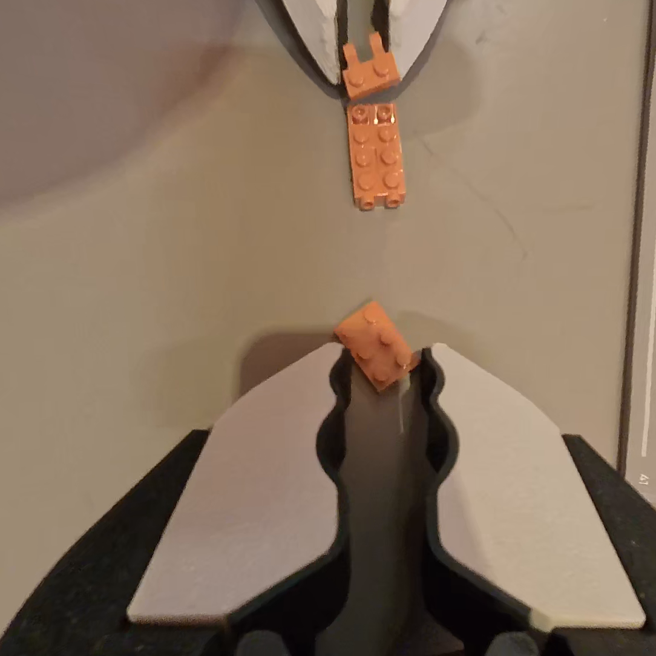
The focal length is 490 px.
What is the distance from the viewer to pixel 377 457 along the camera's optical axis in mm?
138

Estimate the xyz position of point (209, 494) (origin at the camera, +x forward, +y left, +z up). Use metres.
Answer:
(0.080, 0.019, -0.028)

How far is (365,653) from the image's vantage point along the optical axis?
12.2 centimetres

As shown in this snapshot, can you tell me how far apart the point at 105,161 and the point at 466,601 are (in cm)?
16.9

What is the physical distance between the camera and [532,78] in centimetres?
17.1

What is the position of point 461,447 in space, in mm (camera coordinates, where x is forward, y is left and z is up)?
(87, -26, -23)

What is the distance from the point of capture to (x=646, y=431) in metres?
0.128

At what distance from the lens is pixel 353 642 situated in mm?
123

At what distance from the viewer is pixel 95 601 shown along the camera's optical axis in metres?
0.065

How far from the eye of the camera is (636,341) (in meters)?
0.137

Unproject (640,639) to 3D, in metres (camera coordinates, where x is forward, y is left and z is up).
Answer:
(0.052, -0.040, -0.040)

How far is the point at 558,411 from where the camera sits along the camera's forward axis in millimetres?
136

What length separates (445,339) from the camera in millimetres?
147
